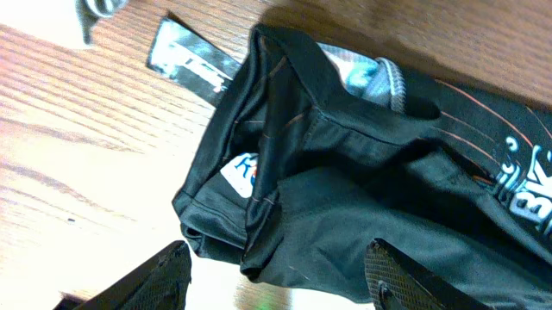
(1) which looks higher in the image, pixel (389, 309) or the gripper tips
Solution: The gripper tips.
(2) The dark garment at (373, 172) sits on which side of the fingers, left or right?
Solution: Right.
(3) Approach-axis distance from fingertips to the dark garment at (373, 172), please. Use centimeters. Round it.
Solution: 5 cm.
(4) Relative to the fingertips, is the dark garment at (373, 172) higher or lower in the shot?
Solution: Higher.
